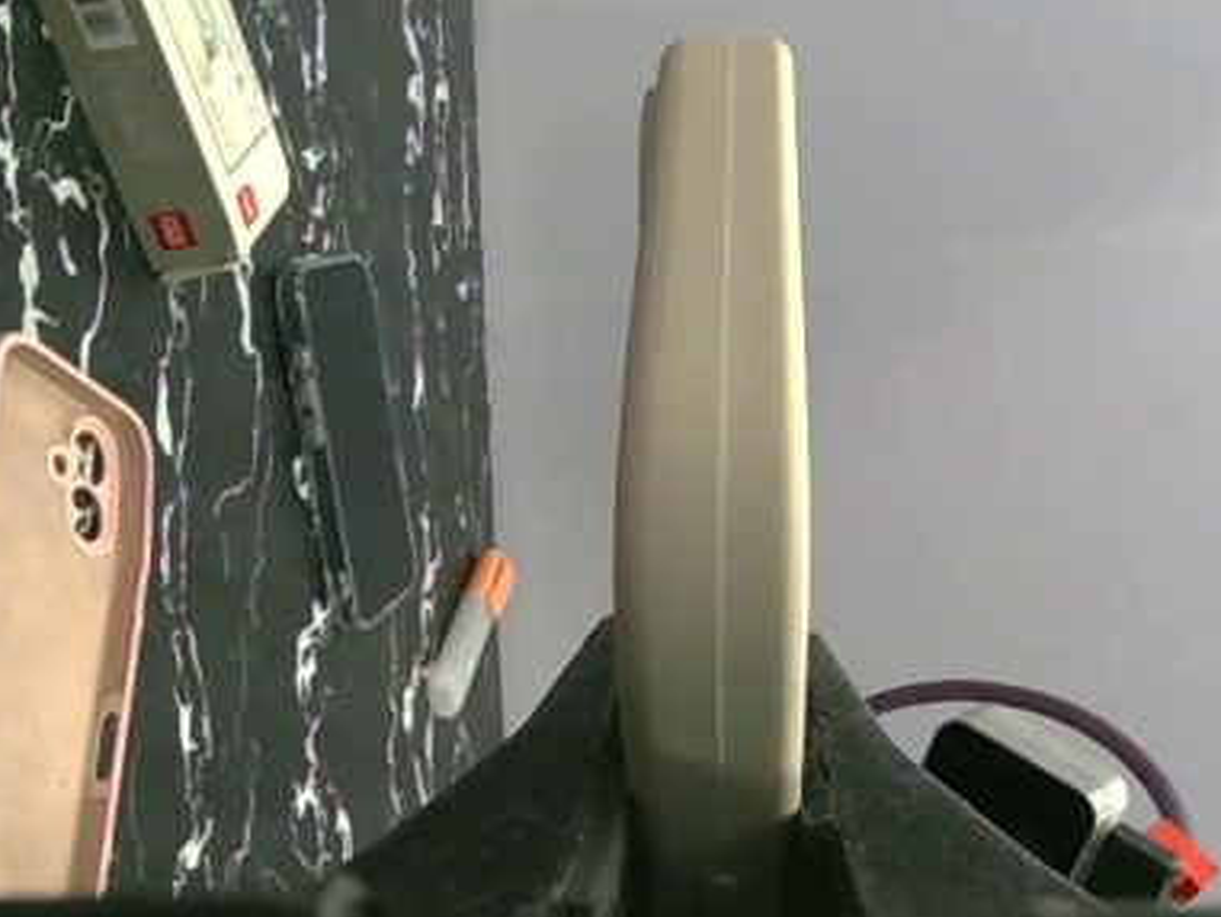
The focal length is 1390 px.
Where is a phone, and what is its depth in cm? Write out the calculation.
Location: (334, 335)
Endpoints: (318, 257), (381, 617)
Size in pixels = √((381 − 318)² + (617 − 257)²) = 365 px
Physical size ≈ 15.3 cm
Distance from the camera = focal length × physical size / size in pixels = 1390 × 15.3 / 365 = 58.3 cm
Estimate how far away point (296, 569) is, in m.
0.533
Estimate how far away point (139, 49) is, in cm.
40.4
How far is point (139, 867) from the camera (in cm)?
41.0
